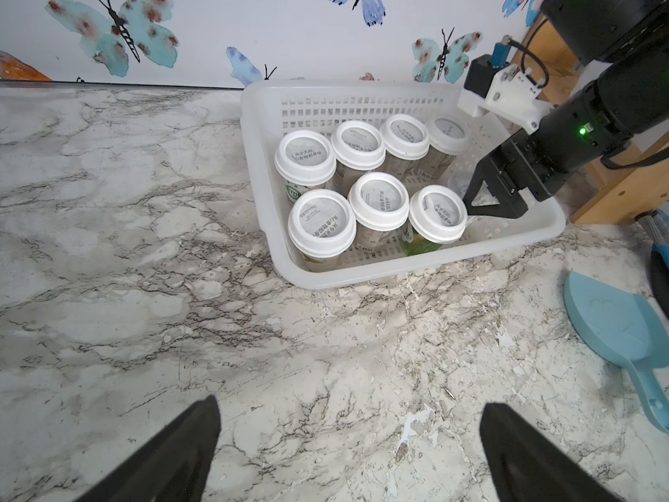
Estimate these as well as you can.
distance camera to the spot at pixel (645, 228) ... 456 millimeters
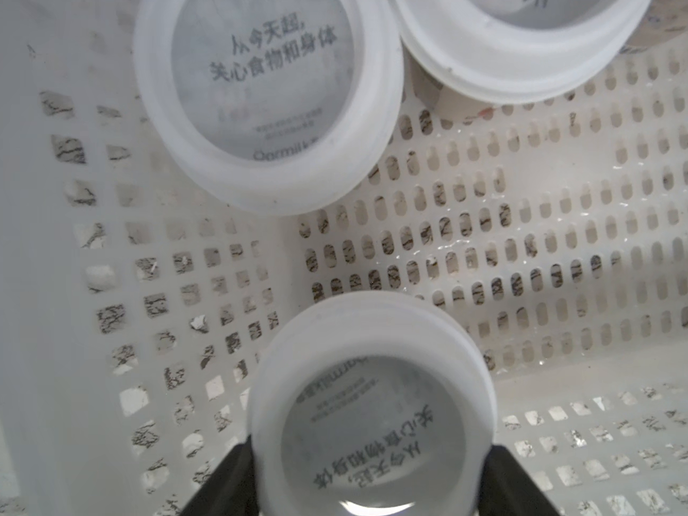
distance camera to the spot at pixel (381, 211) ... 170 millimeters
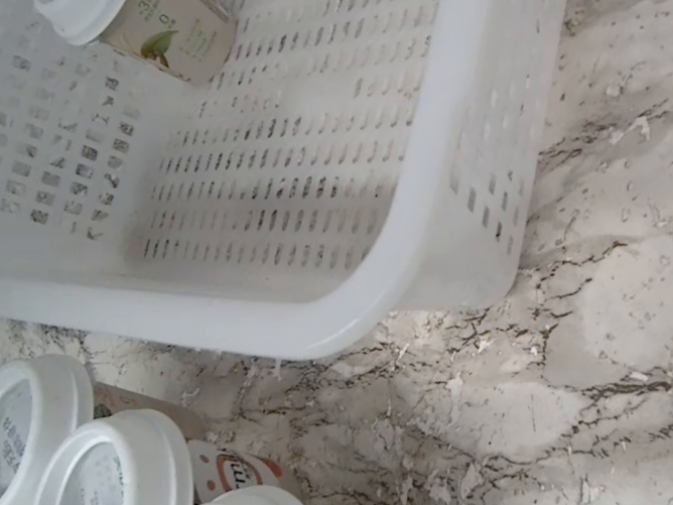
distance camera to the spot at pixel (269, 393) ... 331 millimeters
